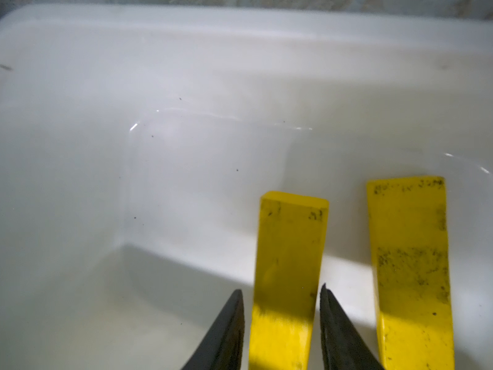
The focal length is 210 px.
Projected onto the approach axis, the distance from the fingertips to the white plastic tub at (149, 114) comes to 7.2 cm.
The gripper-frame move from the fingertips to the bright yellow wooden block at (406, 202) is 5.6 cm right, 3.9 cm up and 1.7 cm forward.
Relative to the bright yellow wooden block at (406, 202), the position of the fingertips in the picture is lower.
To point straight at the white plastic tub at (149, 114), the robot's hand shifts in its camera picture up.
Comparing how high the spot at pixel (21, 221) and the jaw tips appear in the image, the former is higher.
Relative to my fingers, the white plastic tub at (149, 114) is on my left.
